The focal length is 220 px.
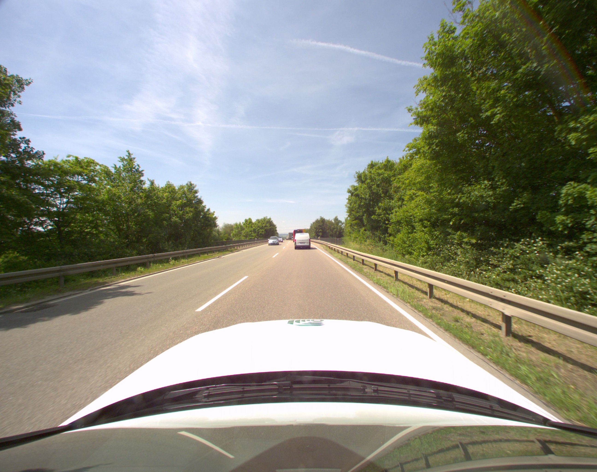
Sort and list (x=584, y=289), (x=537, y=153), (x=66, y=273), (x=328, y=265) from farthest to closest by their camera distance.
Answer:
1. (x=328, y=265)
2. (x=66, y=273)
3. (x=537, y=153)
4. (x=584, y=289)

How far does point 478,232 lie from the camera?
6.87m

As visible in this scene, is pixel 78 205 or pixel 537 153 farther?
pixel 78 205

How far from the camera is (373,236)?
18003mm

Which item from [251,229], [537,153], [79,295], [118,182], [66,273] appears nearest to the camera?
[537,153]

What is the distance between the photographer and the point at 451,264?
807 centimetres

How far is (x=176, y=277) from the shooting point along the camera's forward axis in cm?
896

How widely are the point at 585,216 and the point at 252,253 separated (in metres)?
19.7

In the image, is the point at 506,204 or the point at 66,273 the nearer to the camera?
the point at 506,204

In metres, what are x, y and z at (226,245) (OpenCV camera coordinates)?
(-8.33, 1.15, 24.53)

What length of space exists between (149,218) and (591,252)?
812 inches

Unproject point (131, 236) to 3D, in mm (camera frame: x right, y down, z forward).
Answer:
(-12965, 99, 16887)

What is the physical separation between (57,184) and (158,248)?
747cm

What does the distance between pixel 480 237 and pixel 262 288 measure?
7.57 metres

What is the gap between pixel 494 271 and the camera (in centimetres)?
643

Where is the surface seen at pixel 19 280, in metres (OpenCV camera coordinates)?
(-7.72, 1.22, 6.08)

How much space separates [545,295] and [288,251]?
18705 mm

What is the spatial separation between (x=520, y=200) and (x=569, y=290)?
8.43ft

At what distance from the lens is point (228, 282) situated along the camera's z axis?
7.60 metres

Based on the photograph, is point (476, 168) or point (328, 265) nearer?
point (476, 168)

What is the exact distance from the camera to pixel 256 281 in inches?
298

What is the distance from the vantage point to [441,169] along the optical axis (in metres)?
8.03

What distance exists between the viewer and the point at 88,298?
5920 mm
